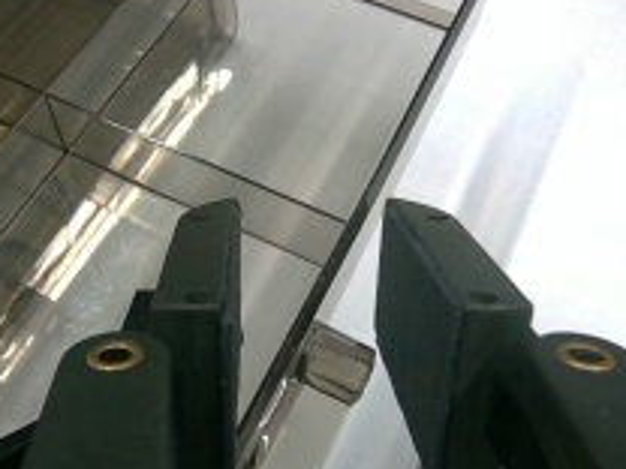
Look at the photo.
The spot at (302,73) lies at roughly 20.3 cm from the camera.
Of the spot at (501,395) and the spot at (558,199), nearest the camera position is the spot at (501,395).
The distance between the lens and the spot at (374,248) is 16.9 cm.
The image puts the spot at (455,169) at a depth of 18.2 cm.
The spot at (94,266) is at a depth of 16.4 cm.
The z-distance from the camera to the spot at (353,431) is 14.1 cm.
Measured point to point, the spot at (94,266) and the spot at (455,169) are 9.9 cm apart.
